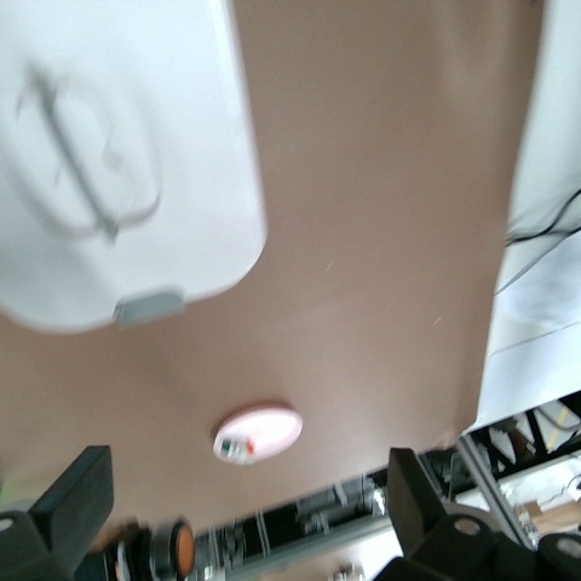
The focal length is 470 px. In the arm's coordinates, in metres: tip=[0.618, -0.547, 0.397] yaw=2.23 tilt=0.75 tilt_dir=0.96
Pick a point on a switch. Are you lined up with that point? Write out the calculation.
Switch: at (171, 548)
Spot straight below the gripper: (170, 144)
Offset right in the picture: about -0.054 m
Offset up in the picture: about -0.168 m
Picture right, in the arm's axes = (cos(yaw), sin(yaw)) = (cos(2.23), sin(2.23)) = (-0.612, 0.790)
Picture up, in the arm's axes = (-sin(yaw), cos(yaw)) = (-0.790, -0.612)
Move = offset right * picture right + offset up * picture up = -0.054 * (-0.612, 0.790) + (-0.168) * (-0.790, -0.612) = (0.166, 0.060) m
New position = tip + move = (0.618, -0.547) + (0.166, 0.060) = (0.784, -0.487) m
Length of the move = sqrt(0.166^2 + 0.060^2) = 0.177 m
Lined up (within 0.02 m)? 0.177 >= 0.02, so no
